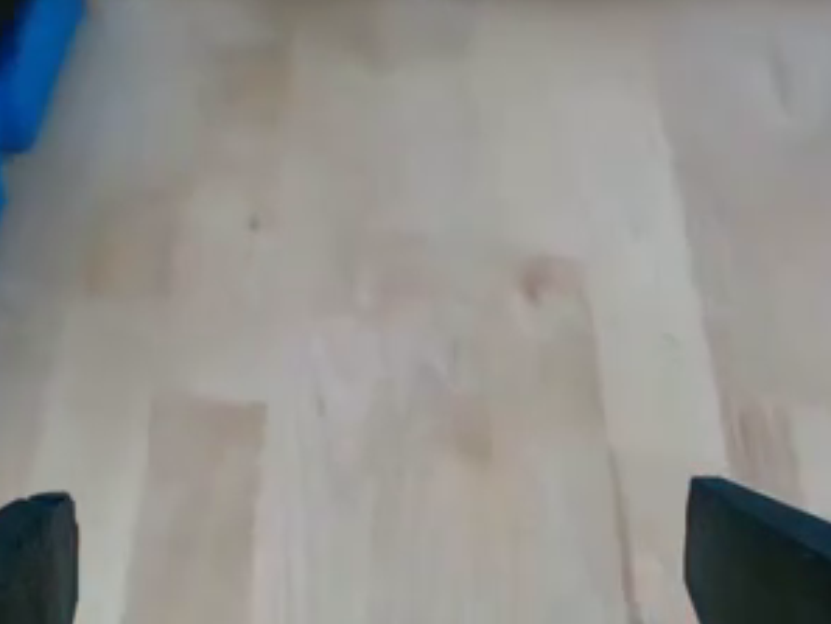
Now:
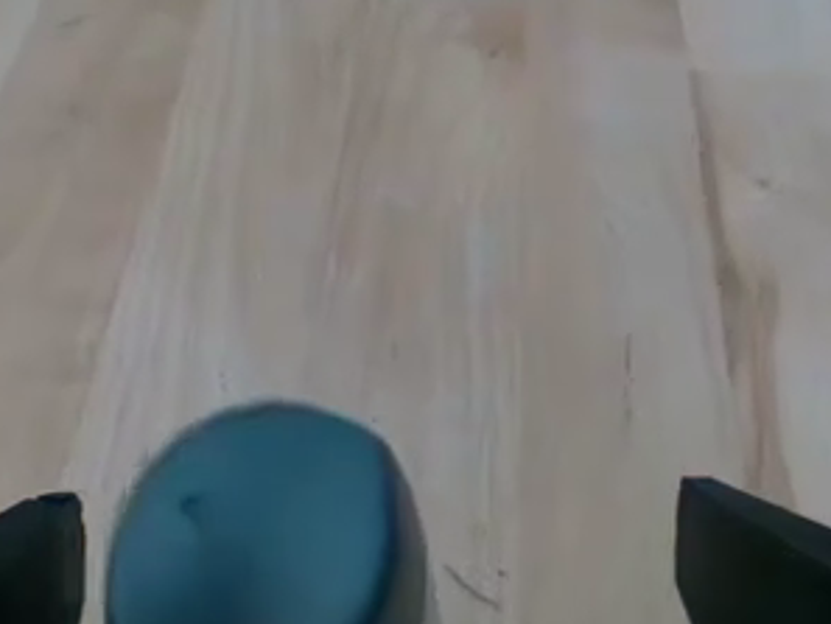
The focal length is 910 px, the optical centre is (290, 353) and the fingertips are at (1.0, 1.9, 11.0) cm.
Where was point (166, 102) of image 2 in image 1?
[247, 530]
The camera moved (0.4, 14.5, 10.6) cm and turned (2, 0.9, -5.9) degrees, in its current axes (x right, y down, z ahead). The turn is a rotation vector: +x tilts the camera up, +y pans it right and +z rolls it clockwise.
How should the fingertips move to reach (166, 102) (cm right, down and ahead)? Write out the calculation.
Match in image 1: (247, 530)
Lens distortion: small
With the camera's turn undone = (247, 530) rotated by (-2, -0.9, 5.9) degrees = (213, 557)
Shift in y = 557 - 102 = 455 px
Pixels from centre = 557 - 353 = 204 px
Depth = (focal length · move down - pixels from centre · move ahead) / shift = (910 · 14.5 - 204 · 10.6) / 455 = (13195 - 2162.4) / 455 = 11032.6 / 455 = 24.2 cm
Right of the camera = (x - centre x) · depth / focal length = (166 - 290) · 24.2 / 910 = -3.3 cm
Down from the camera = (y - centre y) · depth / focal length = (102 - 353) · 24.2 / 910 = -6.7 cm
From the fingertips = (right, down, depth) - fingertips = (-3.3, -6.7, 24.2) - (1.0, 1.9, 11.0) = (-4.3, -8.6, 13.2) cm
Between the fingers? no
